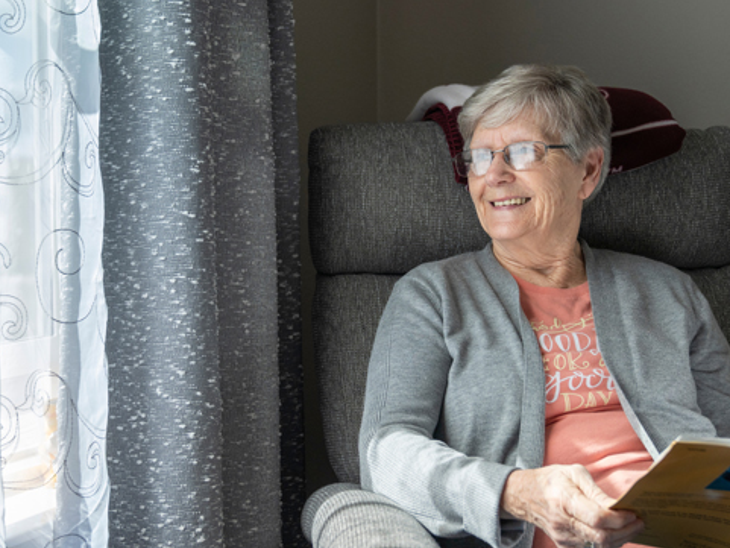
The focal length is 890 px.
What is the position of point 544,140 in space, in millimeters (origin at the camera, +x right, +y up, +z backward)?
(278, 207, -1364)

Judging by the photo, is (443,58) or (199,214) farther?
(443,58)

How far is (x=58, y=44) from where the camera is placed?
3.42 ft

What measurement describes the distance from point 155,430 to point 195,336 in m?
0.13

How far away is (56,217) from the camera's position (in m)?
1.05

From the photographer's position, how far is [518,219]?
1341mm

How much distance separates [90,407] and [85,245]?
0.63ft

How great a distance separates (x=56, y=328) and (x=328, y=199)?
602 millimetres

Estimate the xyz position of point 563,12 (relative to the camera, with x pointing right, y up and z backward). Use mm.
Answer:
(480, 630, -2123)

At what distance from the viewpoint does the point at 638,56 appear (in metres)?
2.06

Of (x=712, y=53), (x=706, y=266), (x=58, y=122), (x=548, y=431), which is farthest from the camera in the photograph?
(x=712, y=53)

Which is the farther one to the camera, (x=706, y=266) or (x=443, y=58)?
(x=443, y=58)

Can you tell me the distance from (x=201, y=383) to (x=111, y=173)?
287mm

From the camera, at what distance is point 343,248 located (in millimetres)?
1546

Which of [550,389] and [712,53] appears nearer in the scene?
[550,389]

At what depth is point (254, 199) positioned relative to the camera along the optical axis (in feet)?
4.32

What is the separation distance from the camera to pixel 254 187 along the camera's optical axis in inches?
51.9

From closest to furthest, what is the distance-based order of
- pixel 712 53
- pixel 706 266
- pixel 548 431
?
pixel 548 431 < pixel 706 266 < pixel 712 53

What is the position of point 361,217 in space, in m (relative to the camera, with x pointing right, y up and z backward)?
(0.00, 0.10, -1.54)

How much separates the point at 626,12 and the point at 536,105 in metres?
0.86

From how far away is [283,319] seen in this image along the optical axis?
4.83 feet

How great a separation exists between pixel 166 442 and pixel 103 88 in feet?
1.48

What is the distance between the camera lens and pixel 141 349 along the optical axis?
1.15m
